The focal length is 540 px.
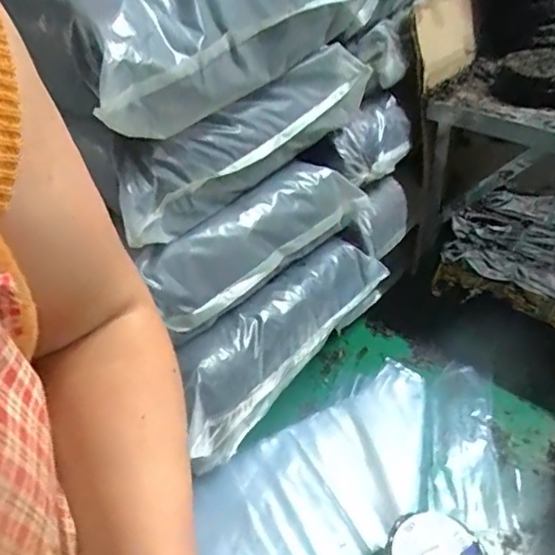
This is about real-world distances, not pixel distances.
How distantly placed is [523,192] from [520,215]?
0.260ft

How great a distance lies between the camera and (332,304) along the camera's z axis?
1.20 m

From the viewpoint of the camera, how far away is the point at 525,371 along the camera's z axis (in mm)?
1510

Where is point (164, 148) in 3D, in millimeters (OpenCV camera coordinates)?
(-181, -207, 893)

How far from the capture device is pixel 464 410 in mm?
1258

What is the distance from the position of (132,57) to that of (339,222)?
0.59m

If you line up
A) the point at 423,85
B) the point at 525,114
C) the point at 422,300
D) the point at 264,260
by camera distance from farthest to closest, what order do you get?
the point at 422,300, the point at 423,85, the point at 525,114, the point at 264,260

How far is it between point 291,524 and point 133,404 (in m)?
0.92

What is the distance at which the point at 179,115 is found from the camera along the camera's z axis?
800 mm

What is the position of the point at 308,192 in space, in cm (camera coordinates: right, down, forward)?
(6.6, -17.6, 112.8)

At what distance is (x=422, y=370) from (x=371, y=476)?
13.65 inches

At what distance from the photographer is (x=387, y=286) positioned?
5.621ft

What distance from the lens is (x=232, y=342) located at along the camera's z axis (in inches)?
40.47

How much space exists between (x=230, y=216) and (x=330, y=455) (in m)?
0.58

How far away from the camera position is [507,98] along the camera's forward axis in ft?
4.47

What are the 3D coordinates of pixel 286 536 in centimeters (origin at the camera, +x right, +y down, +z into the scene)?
(1.9, 52.1, 108.4)

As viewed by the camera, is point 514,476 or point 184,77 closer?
point 184,77

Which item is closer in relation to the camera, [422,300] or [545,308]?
[545,308]

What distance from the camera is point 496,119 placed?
1.21 metres

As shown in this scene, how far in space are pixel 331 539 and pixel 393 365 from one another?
46.5 centimetres

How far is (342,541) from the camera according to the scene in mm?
1063

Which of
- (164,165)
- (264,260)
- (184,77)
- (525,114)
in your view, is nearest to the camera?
(184,77)

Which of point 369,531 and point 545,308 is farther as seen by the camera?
point 545,308
